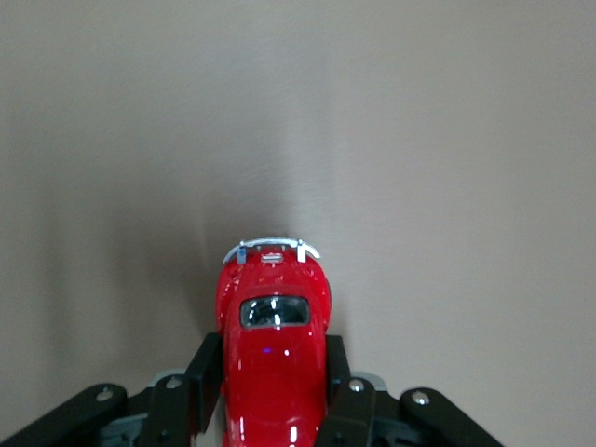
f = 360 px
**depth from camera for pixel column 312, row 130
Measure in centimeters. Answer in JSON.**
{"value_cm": 16.9}

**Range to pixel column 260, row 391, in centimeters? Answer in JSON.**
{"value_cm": 12.0}

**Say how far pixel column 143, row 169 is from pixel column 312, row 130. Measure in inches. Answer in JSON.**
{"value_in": 3.0}

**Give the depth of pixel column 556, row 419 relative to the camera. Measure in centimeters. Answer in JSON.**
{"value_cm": 19.7}

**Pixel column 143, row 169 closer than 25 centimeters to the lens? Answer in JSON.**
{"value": true}

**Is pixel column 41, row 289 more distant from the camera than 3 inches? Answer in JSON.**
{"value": true}

